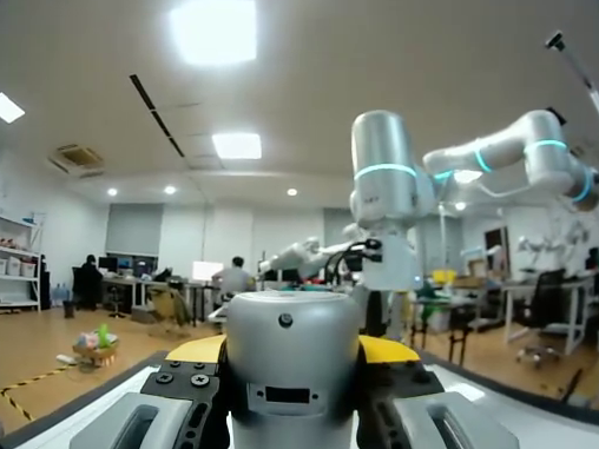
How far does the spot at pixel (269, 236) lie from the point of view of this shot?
It's about 473 cm away.
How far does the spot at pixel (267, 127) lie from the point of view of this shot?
It's about 278 cm away.
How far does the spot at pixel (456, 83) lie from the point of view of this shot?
It's about 173 cm away.
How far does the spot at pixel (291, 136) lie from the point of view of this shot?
It's about 297 cm away.
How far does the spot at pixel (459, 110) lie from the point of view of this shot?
It's about 211 cm away.
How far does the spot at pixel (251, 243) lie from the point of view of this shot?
It's about 467 cm away.
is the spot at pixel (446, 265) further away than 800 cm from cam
No.
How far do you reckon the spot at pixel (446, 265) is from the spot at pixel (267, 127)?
392 cm
